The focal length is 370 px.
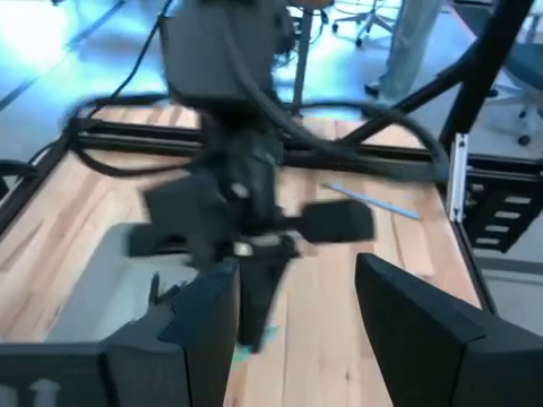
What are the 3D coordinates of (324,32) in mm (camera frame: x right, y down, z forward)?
(500, -1636, 3518)

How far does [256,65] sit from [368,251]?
1.455ft

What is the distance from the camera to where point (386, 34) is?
11.810ft

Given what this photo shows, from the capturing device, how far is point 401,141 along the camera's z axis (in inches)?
31.28

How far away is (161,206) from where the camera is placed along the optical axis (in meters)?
0.208

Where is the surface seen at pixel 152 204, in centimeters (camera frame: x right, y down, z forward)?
(-6.8, 0.0, 20.8)

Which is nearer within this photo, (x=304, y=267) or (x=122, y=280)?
(x=122, y=280)

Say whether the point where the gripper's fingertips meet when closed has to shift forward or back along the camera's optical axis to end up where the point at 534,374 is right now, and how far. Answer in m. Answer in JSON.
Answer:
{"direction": "back", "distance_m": 0.065}

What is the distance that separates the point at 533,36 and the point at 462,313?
304.6 centimetres

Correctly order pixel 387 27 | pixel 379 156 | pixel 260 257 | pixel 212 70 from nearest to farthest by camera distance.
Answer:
pixel 212 70 < pixel 260 257 < pixel 379 156 < pixel 387 27

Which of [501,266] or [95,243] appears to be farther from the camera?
[501,266]

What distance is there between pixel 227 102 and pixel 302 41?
2.011 m

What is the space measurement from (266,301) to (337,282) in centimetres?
30.1

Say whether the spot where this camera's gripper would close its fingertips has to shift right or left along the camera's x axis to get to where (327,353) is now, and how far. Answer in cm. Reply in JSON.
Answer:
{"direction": "right", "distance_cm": 6.2}

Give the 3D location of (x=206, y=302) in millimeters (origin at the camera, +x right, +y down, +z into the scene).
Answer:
(-13, 20, 73)

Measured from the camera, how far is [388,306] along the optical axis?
0.084m

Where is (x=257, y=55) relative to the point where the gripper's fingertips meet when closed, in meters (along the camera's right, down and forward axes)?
(-0.015, -0.097, 0.082)

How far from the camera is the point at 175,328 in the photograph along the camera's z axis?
63 mm

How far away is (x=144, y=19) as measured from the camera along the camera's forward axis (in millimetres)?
3348

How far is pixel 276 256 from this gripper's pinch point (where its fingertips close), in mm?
133

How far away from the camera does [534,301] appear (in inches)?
57.47

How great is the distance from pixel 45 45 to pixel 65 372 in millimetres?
3553

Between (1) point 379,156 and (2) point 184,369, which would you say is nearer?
(2) point 184,369

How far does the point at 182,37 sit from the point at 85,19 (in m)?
3.836

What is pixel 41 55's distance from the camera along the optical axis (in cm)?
271.8

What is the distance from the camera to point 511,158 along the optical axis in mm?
760

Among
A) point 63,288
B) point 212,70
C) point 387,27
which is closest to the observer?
point 212,70
